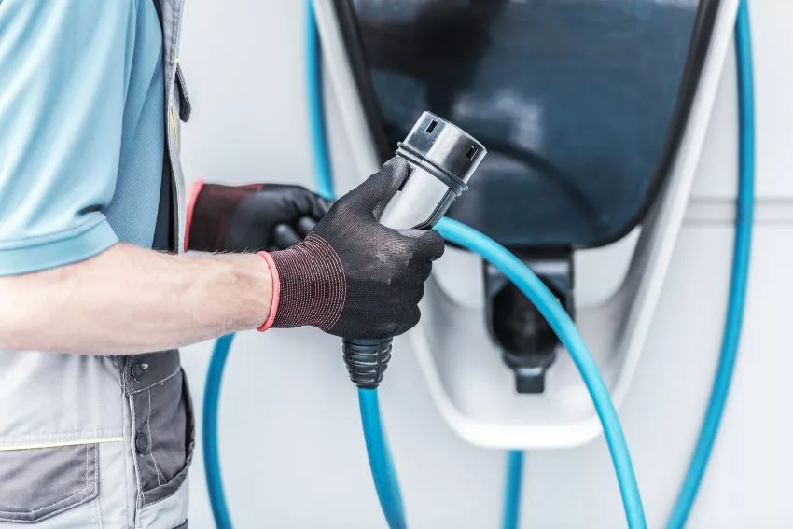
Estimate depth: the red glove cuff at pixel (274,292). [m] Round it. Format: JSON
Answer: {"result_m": 1.12}
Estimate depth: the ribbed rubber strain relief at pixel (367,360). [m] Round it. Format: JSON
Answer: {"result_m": 1.25}
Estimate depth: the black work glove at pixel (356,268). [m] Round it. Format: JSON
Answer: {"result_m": 1.16}
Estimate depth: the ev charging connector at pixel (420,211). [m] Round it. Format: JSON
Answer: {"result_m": 1.19}
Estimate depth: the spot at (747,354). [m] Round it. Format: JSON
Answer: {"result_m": 1.56}
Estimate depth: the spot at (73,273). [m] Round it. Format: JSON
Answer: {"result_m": 1.02}
